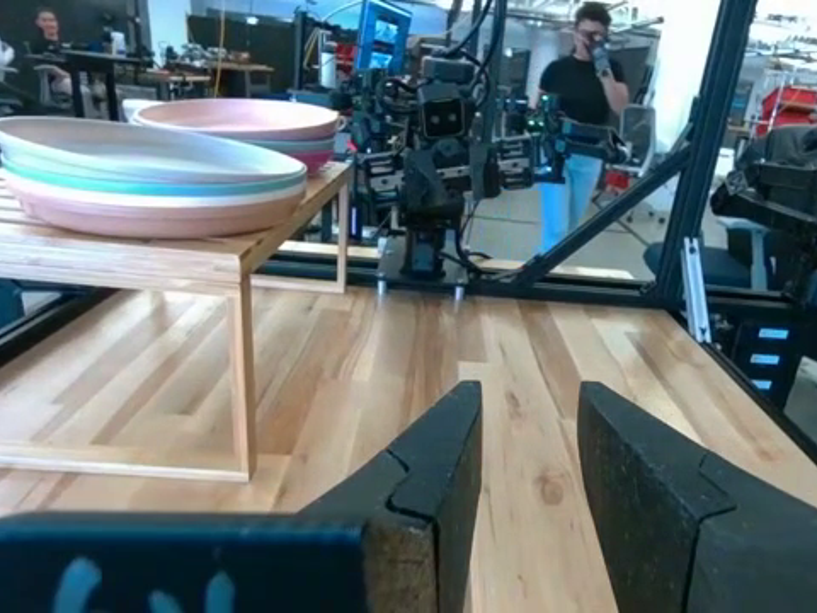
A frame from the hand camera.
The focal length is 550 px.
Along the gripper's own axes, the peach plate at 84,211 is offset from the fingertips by 24.1 centimeters left, 0.2 centimeters up and 21.5 centimeters forward.
